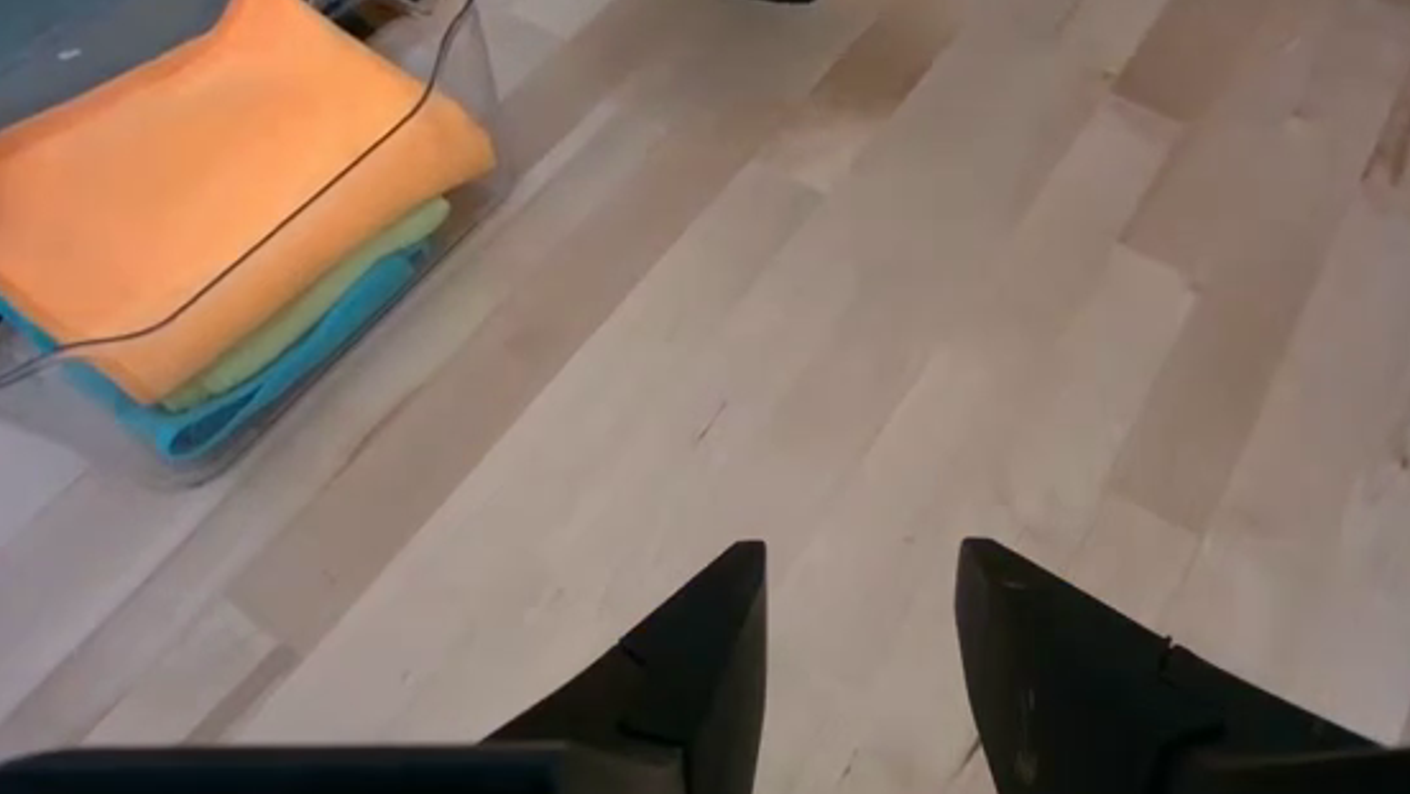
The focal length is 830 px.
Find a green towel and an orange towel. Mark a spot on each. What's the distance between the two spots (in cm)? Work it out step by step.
Green towel: pixel (254, 353), depth ≈ 34.4 cm
Orange towel: pixel (123, 192), depth ≈ 36.3 cm
Difference in the image plane ≈ 10.2 cm
Depth difference = 36.3 − 34.4 = 1.9 cm
Total distance = √(difference in the image plane² + depth difference²) = √(10.2² + 1.9²) = 10.4 cm
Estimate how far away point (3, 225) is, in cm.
34.1
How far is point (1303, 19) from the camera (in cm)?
50.7
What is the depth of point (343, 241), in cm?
34.9
